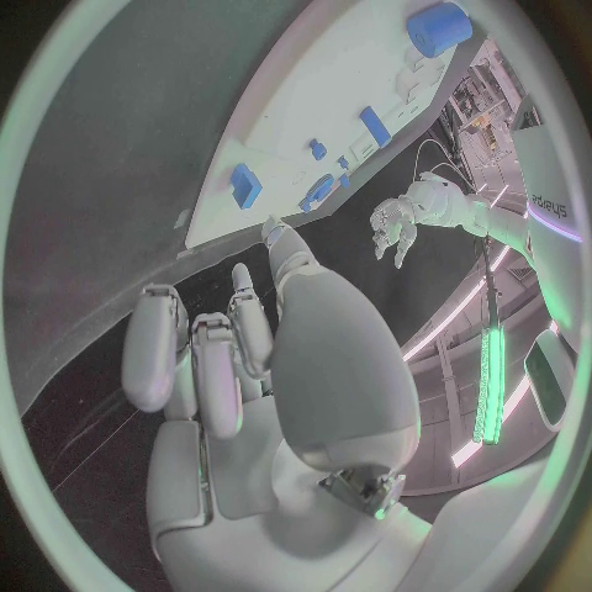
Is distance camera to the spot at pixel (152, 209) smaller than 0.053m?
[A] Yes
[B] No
B
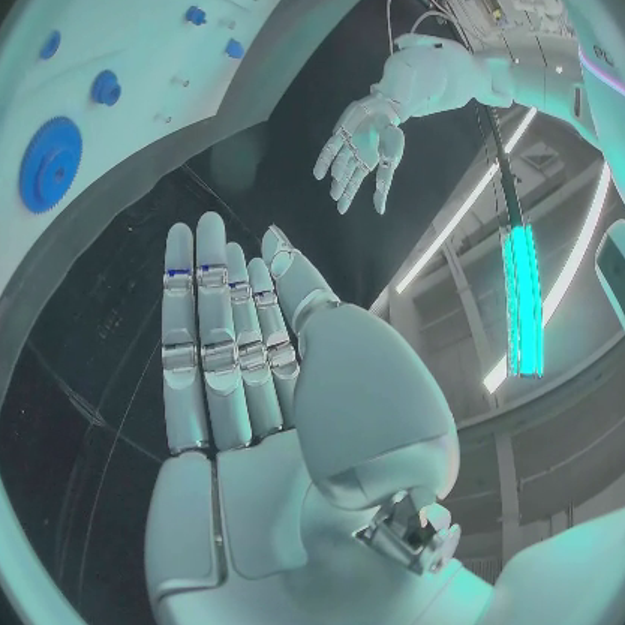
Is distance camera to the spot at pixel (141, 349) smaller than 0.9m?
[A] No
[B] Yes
B
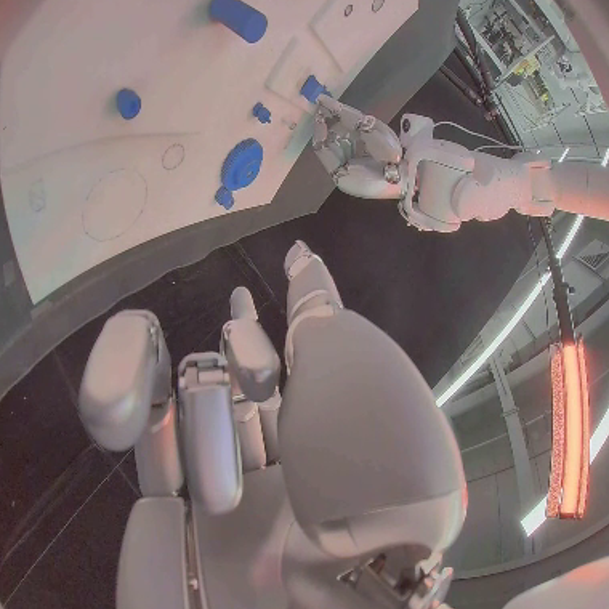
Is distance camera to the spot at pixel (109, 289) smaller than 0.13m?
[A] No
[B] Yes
A
